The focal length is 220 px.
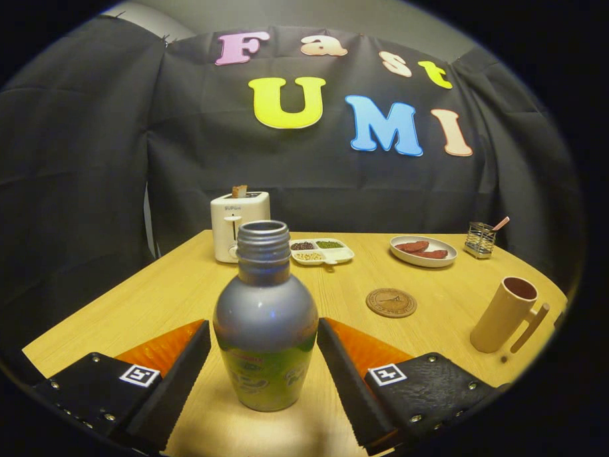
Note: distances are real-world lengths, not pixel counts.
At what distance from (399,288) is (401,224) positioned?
0.557 metres

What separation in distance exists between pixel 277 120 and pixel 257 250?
0.816 meters

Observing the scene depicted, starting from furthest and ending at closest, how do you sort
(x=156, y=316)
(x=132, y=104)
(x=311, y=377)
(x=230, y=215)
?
1. (x=132, y=104)
2. (x=230, y=215)
3. (x=156, y=316)
4. (x=311, y=377)

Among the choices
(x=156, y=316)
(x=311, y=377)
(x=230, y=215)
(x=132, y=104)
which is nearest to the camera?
(x=311, y=377)

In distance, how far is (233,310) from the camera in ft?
0.331

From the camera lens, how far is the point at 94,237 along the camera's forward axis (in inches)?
18.59

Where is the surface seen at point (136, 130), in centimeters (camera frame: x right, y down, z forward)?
(-64.8, -47.6, 60.2)

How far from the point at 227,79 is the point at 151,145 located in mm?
463

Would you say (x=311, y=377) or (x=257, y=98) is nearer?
(x=311, y=377)

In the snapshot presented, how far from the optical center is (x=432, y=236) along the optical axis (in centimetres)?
72.0

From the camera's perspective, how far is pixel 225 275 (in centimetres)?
41.0

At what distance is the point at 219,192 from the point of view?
785 mm

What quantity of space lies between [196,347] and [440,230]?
1056mm

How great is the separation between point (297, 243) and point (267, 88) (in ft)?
2.376

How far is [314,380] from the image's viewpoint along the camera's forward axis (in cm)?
17.5

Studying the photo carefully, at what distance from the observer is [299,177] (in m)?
0.796

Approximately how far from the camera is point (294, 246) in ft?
1.889

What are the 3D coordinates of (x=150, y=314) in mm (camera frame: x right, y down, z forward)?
(-229, 151, 248)

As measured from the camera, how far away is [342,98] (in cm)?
75.0

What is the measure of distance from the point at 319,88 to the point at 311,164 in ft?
1.317

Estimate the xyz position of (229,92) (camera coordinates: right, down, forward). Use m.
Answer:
(-0.273, -0.651, 0.691)

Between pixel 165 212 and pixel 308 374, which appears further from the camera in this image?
pixel 165 212

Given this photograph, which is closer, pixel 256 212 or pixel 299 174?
pixel 256 212
